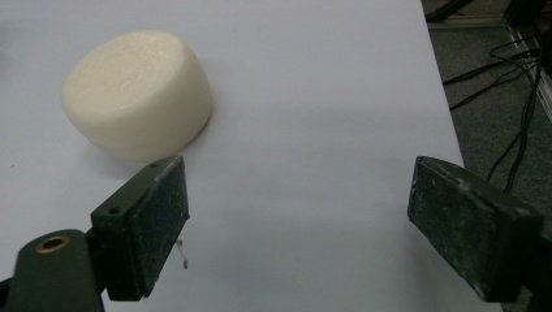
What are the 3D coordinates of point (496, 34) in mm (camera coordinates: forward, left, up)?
(1178, -932, 515)

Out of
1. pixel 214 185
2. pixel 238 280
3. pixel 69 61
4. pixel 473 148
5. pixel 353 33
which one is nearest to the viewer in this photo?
pixel 238 280

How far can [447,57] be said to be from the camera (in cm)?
115.4

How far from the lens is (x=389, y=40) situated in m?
0.165

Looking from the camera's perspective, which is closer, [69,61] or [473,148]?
[69,61]

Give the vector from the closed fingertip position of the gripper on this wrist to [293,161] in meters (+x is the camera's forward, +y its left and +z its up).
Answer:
(0.019, 0.000, 0.006)

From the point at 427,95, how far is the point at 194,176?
0.122 metres

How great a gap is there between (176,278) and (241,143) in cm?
6.7

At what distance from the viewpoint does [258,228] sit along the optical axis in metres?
0.117

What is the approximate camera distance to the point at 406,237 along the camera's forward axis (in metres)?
0.107

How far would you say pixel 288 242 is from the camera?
0.112 m

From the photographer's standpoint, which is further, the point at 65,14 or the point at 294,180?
the point at 65,14

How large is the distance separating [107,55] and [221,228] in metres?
0.101

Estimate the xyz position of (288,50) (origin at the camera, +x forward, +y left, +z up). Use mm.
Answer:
(173, -8, 66)

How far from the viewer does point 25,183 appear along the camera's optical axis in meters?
0.148

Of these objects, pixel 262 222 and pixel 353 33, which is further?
pixel 353 33

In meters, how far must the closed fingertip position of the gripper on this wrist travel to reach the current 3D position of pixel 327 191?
0.018

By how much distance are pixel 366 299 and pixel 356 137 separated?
0.228ft

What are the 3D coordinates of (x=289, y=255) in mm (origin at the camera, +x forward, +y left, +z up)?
(110, -6, -38)

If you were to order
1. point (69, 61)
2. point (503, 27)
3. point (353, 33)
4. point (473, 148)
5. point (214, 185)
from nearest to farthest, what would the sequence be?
point (214, 185) < point (353, 33) < point (69, 61) < point (473, 148) < point (503, 27)

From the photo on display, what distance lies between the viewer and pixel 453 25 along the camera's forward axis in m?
1.223

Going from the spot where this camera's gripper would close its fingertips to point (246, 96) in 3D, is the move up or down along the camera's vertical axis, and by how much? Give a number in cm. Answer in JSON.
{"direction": "up", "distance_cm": 4.2}

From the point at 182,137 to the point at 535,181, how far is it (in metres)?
1.086

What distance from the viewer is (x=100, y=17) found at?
0.758 ft

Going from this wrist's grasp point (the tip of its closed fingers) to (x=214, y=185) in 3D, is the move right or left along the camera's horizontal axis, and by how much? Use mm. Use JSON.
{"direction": "left", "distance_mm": 37}

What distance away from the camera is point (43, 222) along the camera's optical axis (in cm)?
13.3

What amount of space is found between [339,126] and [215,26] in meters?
0.121
